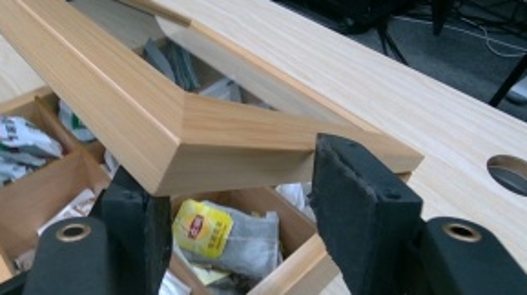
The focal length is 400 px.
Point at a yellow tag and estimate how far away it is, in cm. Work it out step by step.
Pixel: (201, 223)
Edges: (193, 250), (209, 205)
Apparent size = √((209 - 193)² + (250 - 205)²) = 48 px
Physical size ≈ 2.7 cm
Distance from the camera = focal length · physical size / apparent size = 400 · 2.7 / 48 = 22.5 cm
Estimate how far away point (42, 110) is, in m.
0.287
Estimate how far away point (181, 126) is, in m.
0.072
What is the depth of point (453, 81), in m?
1.531
